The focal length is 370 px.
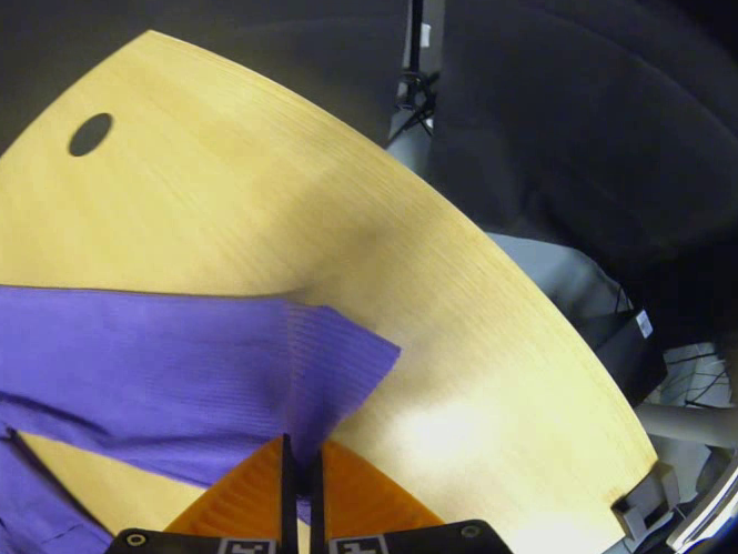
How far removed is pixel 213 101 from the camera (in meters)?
0.230

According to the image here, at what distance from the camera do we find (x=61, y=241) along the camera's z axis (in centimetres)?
20.1

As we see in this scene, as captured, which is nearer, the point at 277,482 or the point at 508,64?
the point at 277,482

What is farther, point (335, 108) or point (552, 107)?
point (335, 108)

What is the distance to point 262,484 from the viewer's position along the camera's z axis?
3.79 inches

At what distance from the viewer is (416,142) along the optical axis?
1024mm

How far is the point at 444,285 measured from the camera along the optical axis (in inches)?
7.45

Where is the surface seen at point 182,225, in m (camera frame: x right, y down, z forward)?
(-0.116, -0.039, 0.201)

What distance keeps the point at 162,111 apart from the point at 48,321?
0.214 metres

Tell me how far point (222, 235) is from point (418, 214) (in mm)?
116

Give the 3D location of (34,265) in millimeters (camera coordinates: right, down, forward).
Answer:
(-268, -17, 196)

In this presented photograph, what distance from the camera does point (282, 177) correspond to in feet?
0.682

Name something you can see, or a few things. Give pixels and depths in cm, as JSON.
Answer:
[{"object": "wooden table", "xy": [243, 179], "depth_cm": 20.9}]

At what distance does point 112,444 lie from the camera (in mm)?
158

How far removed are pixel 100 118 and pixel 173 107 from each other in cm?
9.2

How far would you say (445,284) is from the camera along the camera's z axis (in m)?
0.189

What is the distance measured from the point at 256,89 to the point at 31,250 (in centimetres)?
24.5

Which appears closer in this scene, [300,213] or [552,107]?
[300,213]
